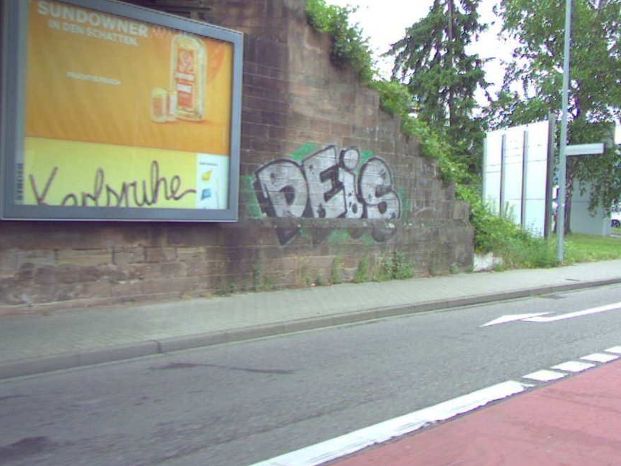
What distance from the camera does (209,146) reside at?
1035cm

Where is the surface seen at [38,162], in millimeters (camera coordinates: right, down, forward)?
(-3306, -824, 8208)

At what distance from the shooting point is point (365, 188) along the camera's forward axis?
45.7ft

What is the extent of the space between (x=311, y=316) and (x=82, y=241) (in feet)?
10.5

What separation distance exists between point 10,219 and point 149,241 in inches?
84.5

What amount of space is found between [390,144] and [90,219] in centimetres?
734

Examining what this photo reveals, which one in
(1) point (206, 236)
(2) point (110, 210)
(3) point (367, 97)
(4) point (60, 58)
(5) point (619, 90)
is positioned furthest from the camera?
(5) point (619, 90)

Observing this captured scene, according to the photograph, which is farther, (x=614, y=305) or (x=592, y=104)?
(x=592, y=104)

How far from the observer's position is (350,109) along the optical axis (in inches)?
528

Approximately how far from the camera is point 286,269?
12079 mm

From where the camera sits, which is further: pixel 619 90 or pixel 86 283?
pixel 619 90

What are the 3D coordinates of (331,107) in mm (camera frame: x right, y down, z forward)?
(347, -2185, 12929)

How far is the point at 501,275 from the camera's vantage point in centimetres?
1622

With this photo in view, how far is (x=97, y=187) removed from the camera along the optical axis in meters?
8.88

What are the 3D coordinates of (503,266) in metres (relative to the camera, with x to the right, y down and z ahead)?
(4.43, 0.75, 17.65)

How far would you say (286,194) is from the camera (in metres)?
12.1

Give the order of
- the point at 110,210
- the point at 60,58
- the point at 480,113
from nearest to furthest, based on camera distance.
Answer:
1. the point at 60,58
2. the point at 110,210
3. the point at 480,113

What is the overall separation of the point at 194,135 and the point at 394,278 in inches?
229

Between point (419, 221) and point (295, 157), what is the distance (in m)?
4.04

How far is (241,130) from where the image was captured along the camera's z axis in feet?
36.9

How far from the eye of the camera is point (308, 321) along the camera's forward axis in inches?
369

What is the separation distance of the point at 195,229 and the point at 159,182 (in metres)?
1.07

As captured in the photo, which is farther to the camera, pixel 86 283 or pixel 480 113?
pixel 480 113
